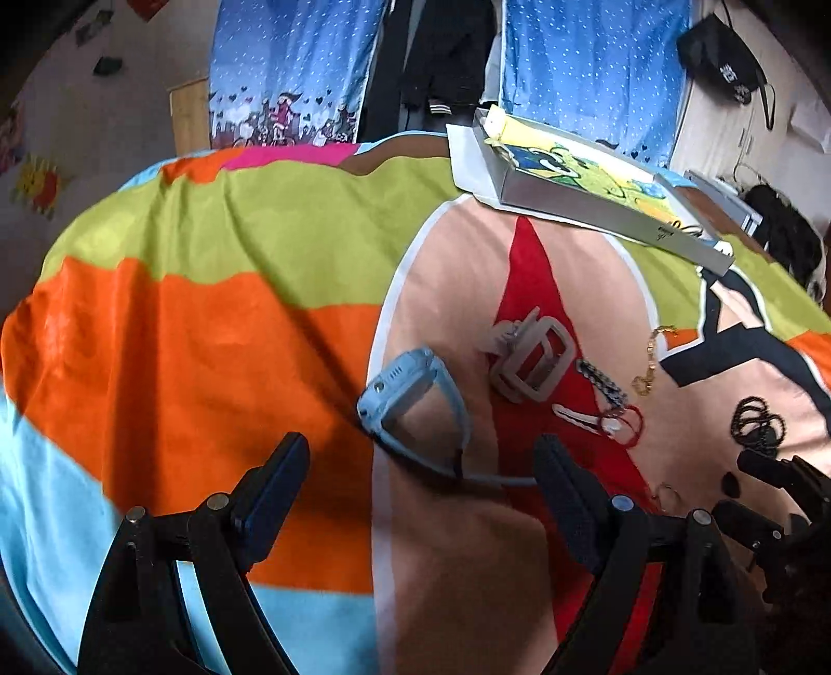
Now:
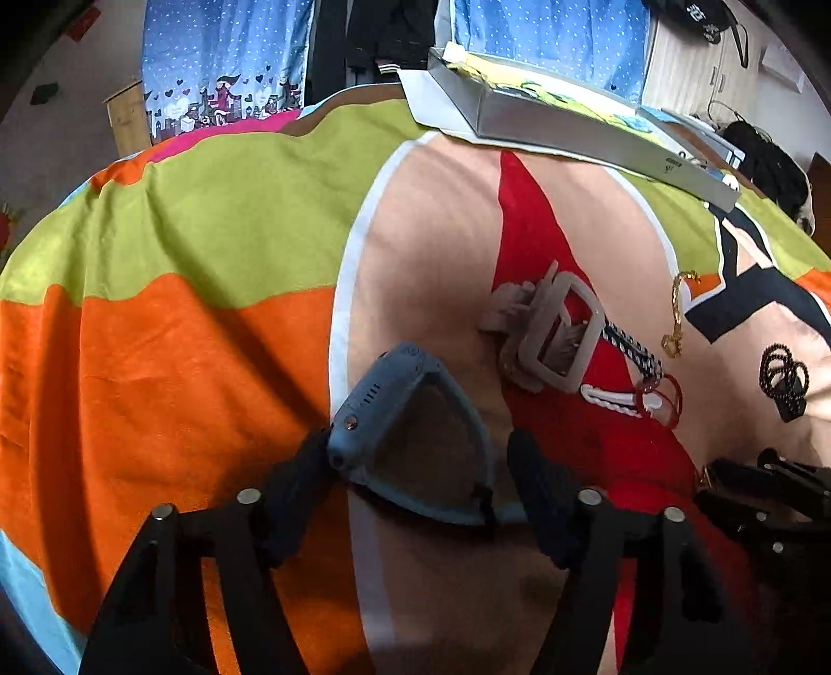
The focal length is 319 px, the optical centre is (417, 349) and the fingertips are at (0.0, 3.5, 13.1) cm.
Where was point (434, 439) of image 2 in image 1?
[431, 414]
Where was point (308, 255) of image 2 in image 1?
[363, 279]
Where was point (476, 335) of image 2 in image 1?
[476, 353]
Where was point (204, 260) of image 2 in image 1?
[278, 266]
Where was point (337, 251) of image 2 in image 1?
[386, 281]
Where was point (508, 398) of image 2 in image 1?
[492, 401]
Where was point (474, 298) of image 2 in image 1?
[479, 327]
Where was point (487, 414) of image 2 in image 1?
[472, 406]
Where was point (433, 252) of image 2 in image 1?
[453, 290]
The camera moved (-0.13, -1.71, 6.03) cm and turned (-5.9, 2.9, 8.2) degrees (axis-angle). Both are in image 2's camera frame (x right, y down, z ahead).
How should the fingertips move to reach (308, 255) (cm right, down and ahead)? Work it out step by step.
In image 1: (363, 279)
Lens distortion: too large to triangulate
Estimated depth ≈ 15.1 cm
Right of the camera ≈ -5.6 cm
Down from the camera ≈ -4.8 cm
From the fingertips = (right, down, depth) − fingertips = (-5.6, -4.8, 15.1) − (0.0, 3.5, 13.1) = (-5.6, -8.3, 2.0) cm
Between the fingers? no
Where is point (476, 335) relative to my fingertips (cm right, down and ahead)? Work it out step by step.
In image 1: (476, 353)
Lens distortion: small
With the camera's turn undone = (476, 353) rotated by (5.9, -2.9, -8.2) degrees = (457, 313)
Shift in y = 313 − 335 = -22 px
Pixels from centre = 313 − 349 = -36 px
Depth = (focal length × move down − pixels from centre × move ahead) / shift = (319 × (-1.71) − (-36) × 6.03) / (-22) = (-545.49 − (-217.08)) / (-22) = -328.41 / (-22) = 14.9 cm
Right of the camera = (x − centre x) × depth / focal length = (476 − 417) × 14.9 / 319 = 2.8 cm
Down from the camera = (y − centre y) × depth / focal length = (335 − 349) × 14.9 / 319 = -0.7 cm
From the fingertips = (right, down, depth) − fingertips = (2.8, -0.7, 14.9) − (0.0, 3.5, 13.1) = (2.8, -4.2, 1.8) cm
Between the fingers? no
